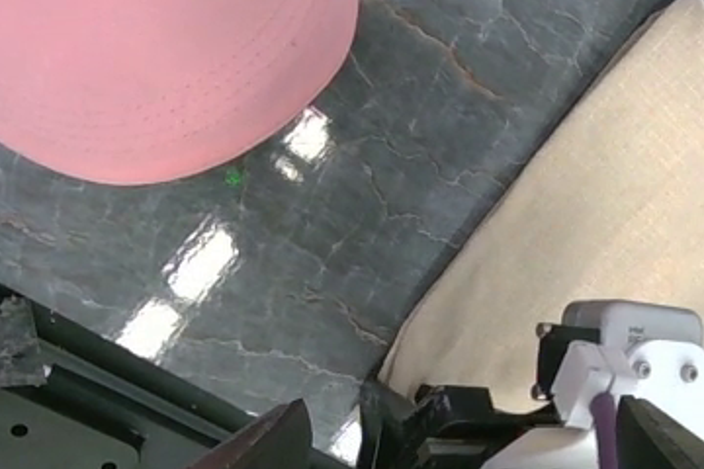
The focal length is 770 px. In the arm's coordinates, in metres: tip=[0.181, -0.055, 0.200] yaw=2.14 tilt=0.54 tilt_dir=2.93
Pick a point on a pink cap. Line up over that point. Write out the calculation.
Pink cap: pixel (130, 14)
Spot straight below the gripper: (276, 155)
Gap right in the picture ≈ -0.044 m
Gap up in the picture ≈ 0.061 m
Picture right, in the arm's axes = (cos(yaw), sin(yaw)) = (cos(2.14), sin(2.14)) = (-0.539, 0.842)
Picture up, in the arm's axes = (-sin(yaw), cos(yaw)) = (-0.842, -0.539)
Move = gap right × picture right + gap up × picture up = -0.044 × (-0.539, 0.842) + 0.061 × (-0.842, -0.539) = (-0.028, -0.070) m
Goal = tip + move = (0.181, -0.055) + (-0.028, -0.070) = (0.153, -0.125) m
Length of the move = √((-0.028)² + (-0.070)²) = 0.075 m
Lined up to begin with (within 0.02 m)? 0.075 ≥ 0.02, so no
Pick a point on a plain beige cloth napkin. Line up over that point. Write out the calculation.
Plain beige cloth napkin: pixel (677, 190)
Spot straight below the gripper: (276, 155)
Gap right in the picture ≈ 0.196 m
Gap up in the picture ≈ -0.041 m
Picture right, in the arm's axes = (cos(yaw), sin(yaw)) = (cos(2.14), sin(2.14)) = (-0.539, 0.842)
Picture up, in the arm's axes = (-sin(yaw), cos(yaw)) = (-0.842, -0.539)
Move = gap right × picture right + gap up × picture up = 0.196 × (-0.539, 0.842) + (-0.041) × (-0.842, -0.539) = (-0.071, 0.187) m
Goal = tip + move = (0.181, -0.055) + (-0.071, 0.187) = (0.110, 0.132) m
Length of the move = √((-0.071)² + 0.187²) = 0.200 m
Lined up to begin with (within 0.02 m)? 0.200 ≥ 0.02, so no
